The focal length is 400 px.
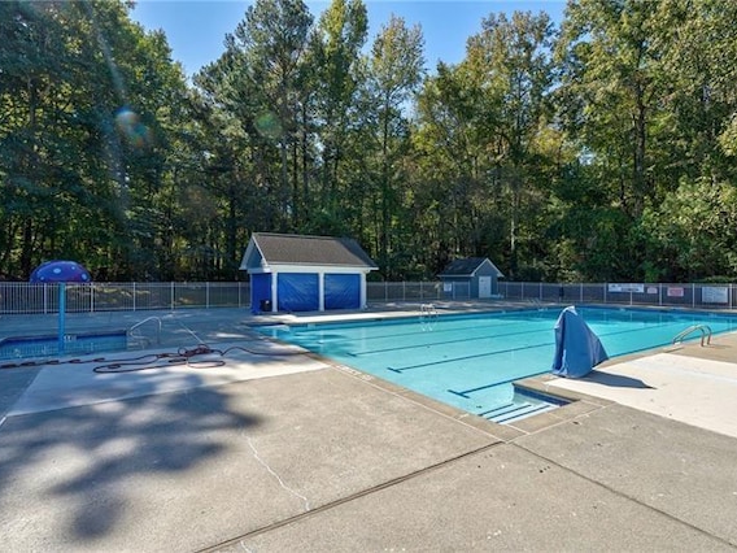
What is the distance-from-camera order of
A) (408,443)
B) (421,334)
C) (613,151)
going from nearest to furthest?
(408,443)
(421,334)
(613,151)

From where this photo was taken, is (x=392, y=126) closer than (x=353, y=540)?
No

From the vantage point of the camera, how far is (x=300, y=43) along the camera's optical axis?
25.0m

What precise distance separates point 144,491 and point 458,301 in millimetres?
21430

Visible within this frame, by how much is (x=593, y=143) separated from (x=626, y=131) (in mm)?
1911

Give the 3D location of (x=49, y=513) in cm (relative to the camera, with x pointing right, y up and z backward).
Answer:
(-202, -150, -263)

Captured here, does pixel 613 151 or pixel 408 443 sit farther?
pixel 613 151

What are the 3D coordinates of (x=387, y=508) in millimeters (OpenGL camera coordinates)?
(125, -1502, -2606)

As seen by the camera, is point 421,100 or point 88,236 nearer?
point 88,236

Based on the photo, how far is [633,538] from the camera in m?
2.22

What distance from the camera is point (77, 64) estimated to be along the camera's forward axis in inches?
754

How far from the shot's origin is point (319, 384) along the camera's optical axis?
5724mm

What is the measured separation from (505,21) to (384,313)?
24.2 m

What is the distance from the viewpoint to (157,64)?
82.8 ft

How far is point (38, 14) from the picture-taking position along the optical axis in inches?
708

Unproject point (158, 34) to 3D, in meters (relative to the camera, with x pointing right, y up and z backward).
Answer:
(-13.91, 16.10, -27.31)

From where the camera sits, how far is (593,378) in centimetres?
569

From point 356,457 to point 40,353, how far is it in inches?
349

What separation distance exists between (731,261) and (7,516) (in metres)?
26.2

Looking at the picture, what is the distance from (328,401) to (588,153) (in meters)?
29.1

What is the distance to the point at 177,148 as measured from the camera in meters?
23.9

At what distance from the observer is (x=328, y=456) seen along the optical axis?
3419mm

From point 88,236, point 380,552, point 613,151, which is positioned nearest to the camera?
point 380,552
